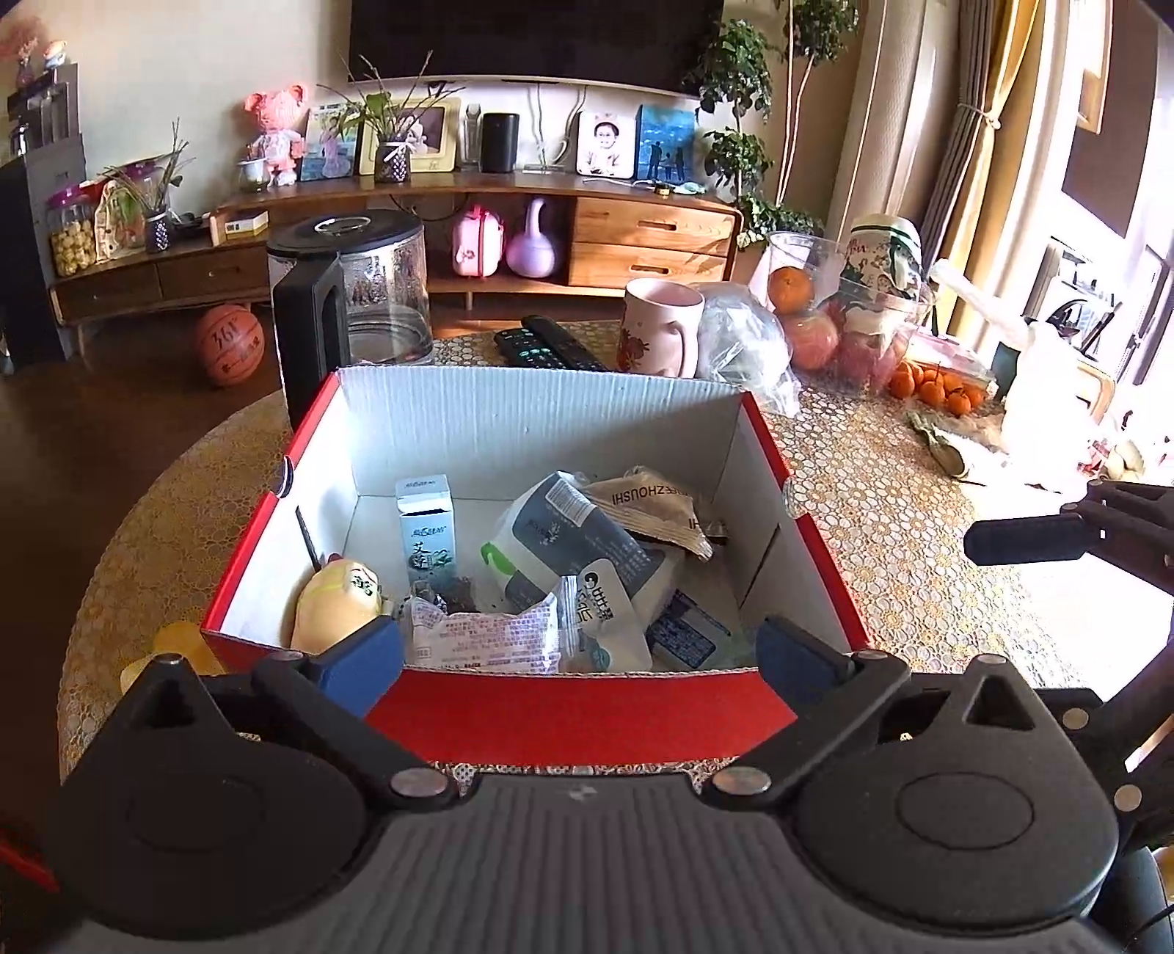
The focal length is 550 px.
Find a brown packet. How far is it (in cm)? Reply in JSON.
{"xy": [652, 505], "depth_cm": 30.3}
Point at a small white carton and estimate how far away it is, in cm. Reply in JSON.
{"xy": [425, 529], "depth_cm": 29.6}
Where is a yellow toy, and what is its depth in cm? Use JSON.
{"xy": [340, 605], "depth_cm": 25.8}
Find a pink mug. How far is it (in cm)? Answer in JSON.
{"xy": [660, 326], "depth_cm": 51.4}
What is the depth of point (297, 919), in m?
0.034
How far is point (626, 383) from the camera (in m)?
0.351
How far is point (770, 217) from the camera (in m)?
1.524
